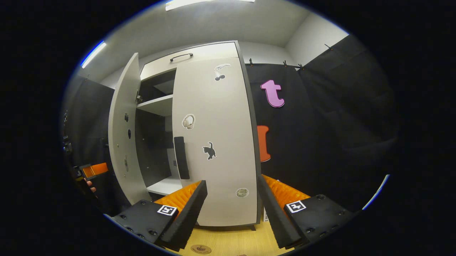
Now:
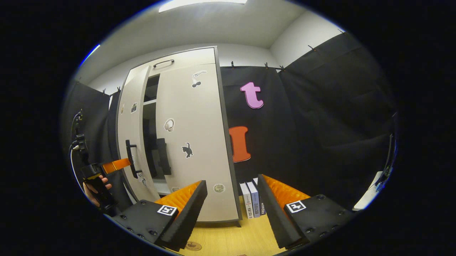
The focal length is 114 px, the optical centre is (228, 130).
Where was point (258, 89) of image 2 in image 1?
[279, 87]
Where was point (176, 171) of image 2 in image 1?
[195, 174]
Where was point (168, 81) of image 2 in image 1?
[187, 75]
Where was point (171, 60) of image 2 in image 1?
[190, 54]
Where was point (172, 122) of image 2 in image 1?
[193, 118]
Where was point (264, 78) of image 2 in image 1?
[284, 76]
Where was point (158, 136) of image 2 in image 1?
[175, 134]
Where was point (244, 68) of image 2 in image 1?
[263, 66]
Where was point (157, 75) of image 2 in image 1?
[174, 69]
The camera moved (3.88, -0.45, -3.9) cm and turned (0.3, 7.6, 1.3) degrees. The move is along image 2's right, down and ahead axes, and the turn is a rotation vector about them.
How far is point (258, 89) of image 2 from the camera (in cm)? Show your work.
Same point in image 1: (279, 87)
Lens distortion: too large to triangulate
Depth ≈ 93.6 cm
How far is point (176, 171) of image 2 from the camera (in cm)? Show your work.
Same point in image 1: (195, 174)
Lens distortion: too large to triangulate
Depth ≈ 34.9 cm
